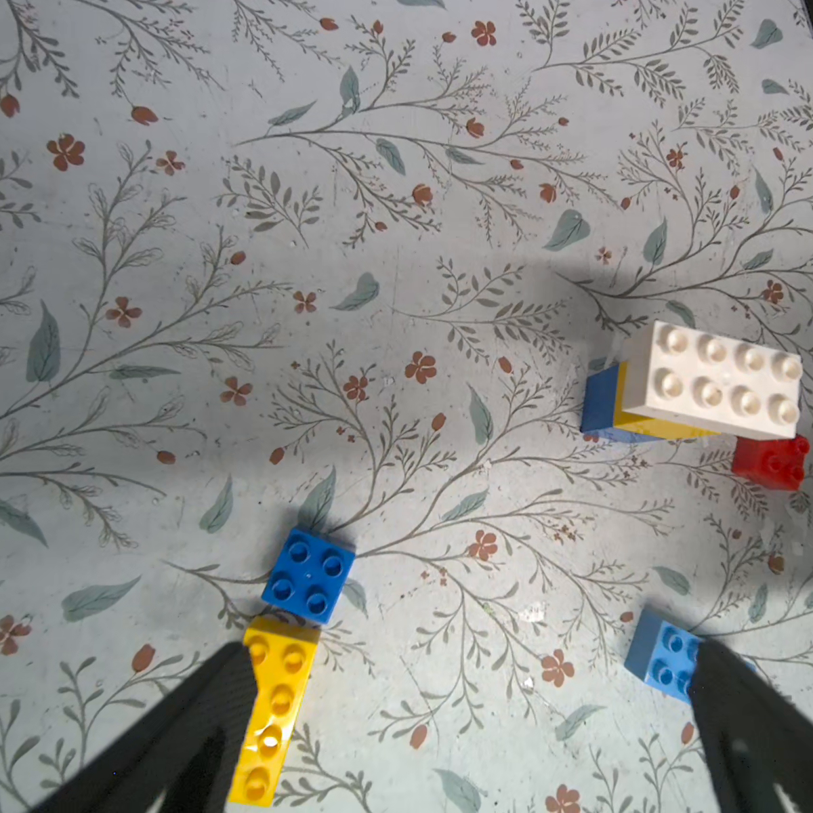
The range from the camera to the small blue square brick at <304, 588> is 8 inches.
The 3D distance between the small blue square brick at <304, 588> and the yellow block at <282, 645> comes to 1 inch.
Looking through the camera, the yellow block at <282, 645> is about 8 inches away.
